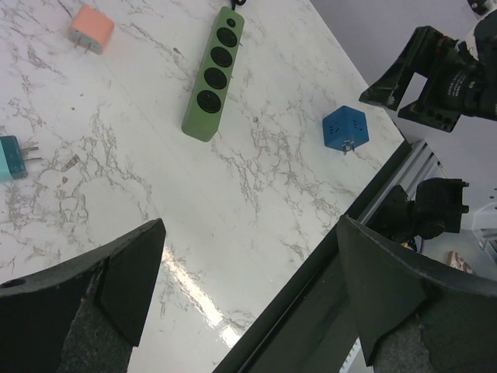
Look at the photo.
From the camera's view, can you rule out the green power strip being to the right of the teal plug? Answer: no
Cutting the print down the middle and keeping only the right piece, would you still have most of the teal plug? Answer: no
